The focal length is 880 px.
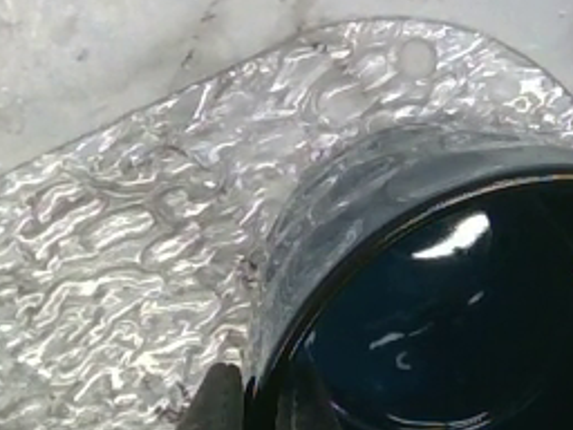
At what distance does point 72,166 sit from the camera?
0.219 meters

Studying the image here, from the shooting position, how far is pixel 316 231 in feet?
0.503

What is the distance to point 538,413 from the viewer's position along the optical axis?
203 mm

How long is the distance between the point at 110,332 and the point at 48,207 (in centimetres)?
3.6

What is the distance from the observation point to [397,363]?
210 mm

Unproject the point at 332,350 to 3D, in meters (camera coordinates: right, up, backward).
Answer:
(0.011, -0.032, -0.202)

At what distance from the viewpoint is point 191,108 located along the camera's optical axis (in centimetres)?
21.6

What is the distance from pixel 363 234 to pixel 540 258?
3.72 inches

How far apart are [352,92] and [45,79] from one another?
74mm

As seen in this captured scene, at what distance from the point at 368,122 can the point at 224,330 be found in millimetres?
65

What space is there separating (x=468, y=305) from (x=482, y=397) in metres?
0.023

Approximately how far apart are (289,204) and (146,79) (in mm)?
46

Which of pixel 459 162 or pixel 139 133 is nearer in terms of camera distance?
pixel 459 162

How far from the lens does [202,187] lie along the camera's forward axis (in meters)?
0.219

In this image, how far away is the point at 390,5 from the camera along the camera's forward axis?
209mm

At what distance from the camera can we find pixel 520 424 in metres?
0.204

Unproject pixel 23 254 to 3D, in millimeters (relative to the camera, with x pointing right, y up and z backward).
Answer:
(-67, -10, -224)

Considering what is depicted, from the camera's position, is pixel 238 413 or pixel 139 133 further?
pixel 139 133

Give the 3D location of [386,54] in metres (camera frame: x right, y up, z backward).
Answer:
(0.024, 0.038, -0.211)

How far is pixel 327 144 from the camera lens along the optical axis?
21.6 centimetres
